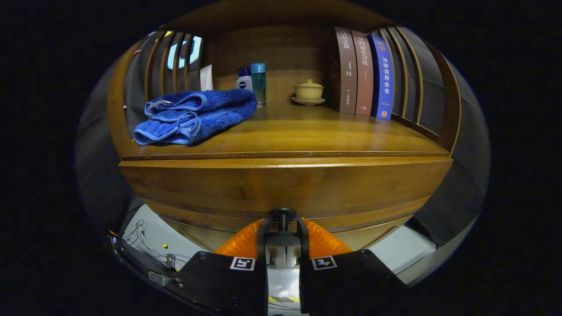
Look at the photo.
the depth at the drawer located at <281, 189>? 112 millimeters
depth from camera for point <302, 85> 298 millimeters
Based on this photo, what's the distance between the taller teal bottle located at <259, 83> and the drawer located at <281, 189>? 321 millimeters
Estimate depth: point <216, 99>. 154 millimeters
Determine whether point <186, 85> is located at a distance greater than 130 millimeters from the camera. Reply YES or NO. YES
